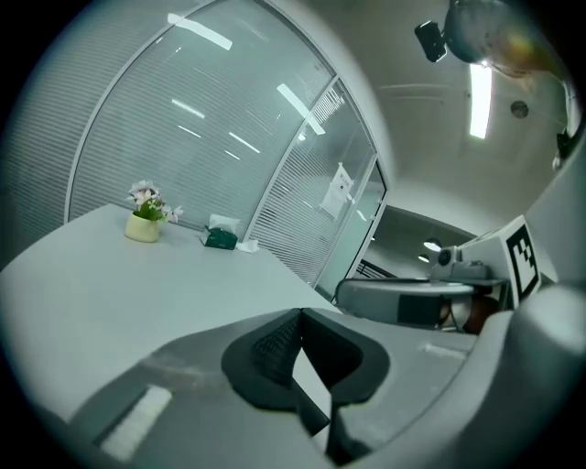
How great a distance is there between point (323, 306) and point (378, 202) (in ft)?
7.185

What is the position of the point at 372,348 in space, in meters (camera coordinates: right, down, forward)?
(0.038, 0.055, 0.052)

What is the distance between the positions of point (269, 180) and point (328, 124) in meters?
0.707

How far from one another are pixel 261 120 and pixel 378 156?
1.585m

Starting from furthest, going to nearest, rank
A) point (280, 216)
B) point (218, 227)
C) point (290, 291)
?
point (280, 216)
point (218, 227)
point (290, 291)

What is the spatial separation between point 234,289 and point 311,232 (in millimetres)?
962

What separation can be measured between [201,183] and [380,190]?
2357mm

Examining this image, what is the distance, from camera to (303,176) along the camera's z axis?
0.978m

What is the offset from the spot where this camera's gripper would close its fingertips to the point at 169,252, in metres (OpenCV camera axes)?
(-0.427, -0.006, 0.255)

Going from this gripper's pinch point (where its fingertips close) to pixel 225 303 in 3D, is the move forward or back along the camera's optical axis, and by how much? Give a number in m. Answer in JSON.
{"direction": "forward", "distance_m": 0.195}

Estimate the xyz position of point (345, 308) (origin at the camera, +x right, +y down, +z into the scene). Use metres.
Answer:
(0.035, 0.050, 0.089)

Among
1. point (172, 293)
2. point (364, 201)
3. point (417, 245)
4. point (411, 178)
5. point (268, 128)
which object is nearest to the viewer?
point (172, 293)

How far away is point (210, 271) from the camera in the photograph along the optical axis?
0.400 m

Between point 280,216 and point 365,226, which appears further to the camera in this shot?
point 365,226

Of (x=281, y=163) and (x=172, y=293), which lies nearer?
(x=172, y=293)

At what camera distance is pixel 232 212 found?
77.0 centimetres

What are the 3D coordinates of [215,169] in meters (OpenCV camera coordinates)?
(-0.422, -0.359, 0.624)

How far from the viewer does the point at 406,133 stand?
1.753 m

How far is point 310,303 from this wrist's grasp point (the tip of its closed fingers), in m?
0.444

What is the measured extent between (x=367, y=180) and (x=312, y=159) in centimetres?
96.5

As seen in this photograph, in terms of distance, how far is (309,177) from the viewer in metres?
1.017

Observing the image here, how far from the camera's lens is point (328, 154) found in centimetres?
103.9

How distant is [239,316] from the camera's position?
28.7 cm

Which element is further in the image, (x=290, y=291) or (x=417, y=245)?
(x=417, y=245)

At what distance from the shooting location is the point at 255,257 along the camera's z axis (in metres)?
0.715

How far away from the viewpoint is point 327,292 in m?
2.084

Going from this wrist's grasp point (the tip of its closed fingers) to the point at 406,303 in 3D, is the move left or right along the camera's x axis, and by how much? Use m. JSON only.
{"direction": "right", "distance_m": 0.063}
